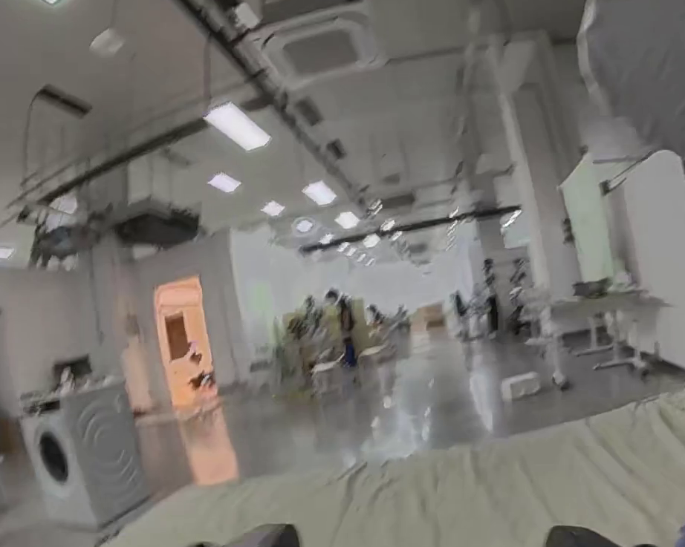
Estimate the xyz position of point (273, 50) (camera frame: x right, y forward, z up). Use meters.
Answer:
(-0.642, 3.348, 1.905)

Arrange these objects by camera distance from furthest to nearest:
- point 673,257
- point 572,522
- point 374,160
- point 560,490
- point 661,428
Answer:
point 374,160
point 673,257
point 661,428
point 560,490
point 572,522

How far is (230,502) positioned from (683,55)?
1.98 m

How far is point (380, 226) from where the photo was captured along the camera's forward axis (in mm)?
8116

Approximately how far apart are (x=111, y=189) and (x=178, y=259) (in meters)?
1.85

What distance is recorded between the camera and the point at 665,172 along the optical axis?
250.1 cm

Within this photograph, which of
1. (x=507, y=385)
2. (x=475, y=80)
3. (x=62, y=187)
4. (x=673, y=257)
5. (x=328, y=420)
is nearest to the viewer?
(x=673, y=257)

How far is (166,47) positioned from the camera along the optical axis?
5.06 m

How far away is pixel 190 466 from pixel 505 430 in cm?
270.7

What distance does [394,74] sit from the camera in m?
6.78

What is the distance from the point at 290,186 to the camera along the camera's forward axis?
828.4 centimetres

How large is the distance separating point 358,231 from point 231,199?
2.54 meters

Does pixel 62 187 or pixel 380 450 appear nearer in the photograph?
pixel 380 450

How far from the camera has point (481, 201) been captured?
25.175ft

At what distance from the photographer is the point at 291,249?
836.1 centimetres

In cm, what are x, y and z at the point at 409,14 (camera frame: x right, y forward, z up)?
(77.8, 537.7, 374.8)

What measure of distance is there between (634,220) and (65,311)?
822.3 cm

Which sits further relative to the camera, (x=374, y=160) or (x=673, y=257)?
(x=374, y=160)

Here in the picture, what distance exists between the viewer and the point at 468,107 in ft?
23.39

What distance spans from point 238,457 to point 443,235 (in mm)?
5582

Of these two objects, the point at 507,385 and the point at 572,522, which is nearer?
the point at 572,522

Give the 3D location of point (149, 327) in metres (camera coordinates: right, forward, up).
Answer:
(-3.548, 7.298, -0.864)

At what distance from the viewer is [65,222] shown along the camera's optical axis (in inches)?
260.28
